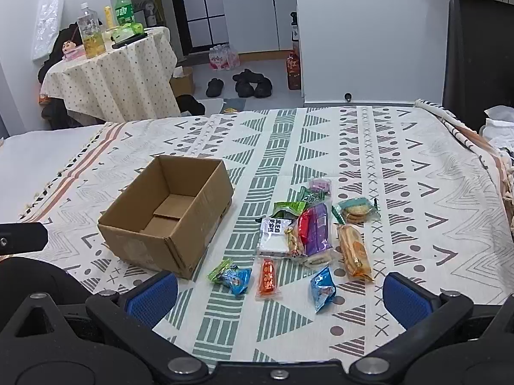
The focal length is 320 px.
What's the distance to the whole blue packet from the camera position? A rough figure will do.
Close to 42cm.
Am I right that the whole blue packet is wider than 1.9cm?
Yes.
